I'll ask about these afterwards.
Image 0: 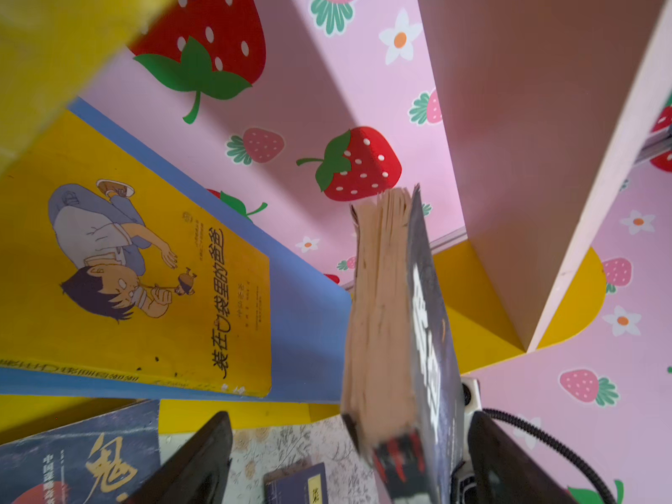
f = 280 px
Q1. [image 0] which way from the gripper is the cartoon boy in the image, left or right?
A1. left

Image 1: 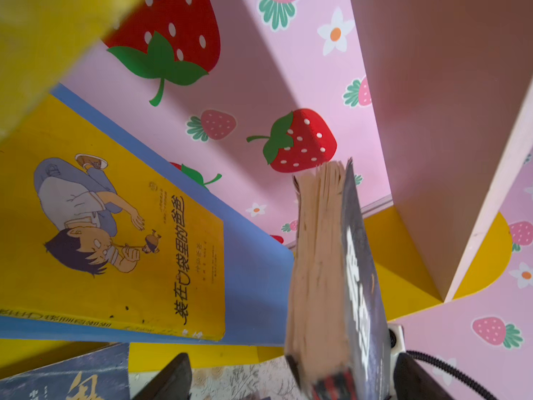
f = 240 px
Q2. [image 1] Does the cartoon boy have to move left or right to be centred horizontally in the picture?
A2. right

